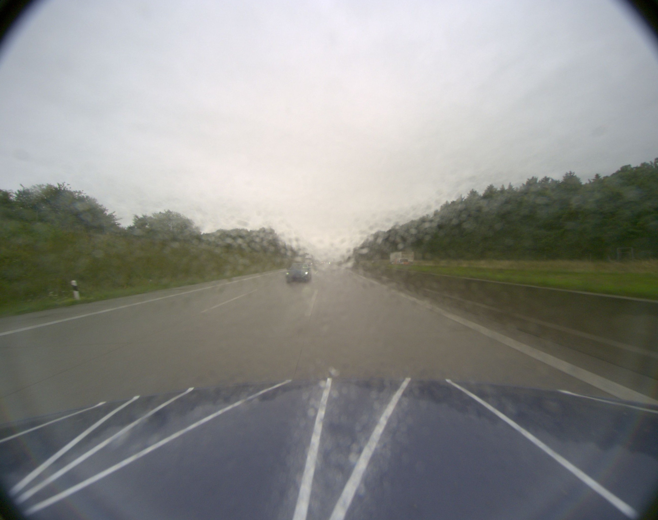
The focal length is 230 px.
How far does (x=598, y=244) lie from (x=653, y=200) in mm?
5788

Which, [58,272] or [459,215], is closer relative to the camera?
[58,272]

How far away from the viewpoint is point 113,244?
2259 cm

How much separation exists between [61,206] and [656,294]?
40.9 meters

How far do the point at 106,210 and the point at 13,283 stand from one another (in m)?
22.1

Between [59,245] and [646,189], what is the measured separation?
55.7 m

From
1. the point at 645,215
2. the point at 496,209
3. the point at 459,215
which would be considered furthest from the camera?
the point at 459,215

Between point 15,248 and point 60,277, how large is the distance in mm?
4171

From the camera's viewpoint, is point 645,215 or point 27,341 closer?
point 27,341

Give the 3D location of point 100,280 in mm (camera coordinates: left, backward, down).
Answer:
(15223, -15297, 1220)

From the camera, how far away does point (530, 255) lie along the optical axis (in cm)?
4242

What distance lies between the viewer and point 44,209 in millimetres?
23776

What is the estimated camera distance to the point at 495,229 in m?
53.4

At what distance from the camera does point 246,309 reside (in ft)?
27.3

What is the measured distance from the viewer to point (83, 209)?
2476cm

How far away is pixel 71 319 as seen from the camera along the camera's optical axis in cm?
772

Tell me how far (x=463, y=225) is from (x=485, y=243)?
17660 mm

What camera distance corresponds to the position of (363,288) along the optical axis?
13.5 m

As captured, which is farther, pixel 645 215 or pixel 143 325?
pixel 645 215

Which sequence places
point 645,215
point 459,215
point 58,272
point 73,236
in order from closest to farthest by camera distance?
point 58,272
point 73,236
point 645,215
point 459,215

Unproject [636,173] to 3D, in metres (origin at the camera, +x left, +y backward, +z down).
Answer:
(-44.83, -33.87, -12.98)

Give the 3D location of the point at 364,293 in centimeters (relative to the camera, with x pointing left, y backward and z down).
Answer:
(-173, -1153, 152)

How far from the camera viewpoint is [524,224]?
51237 millimetres
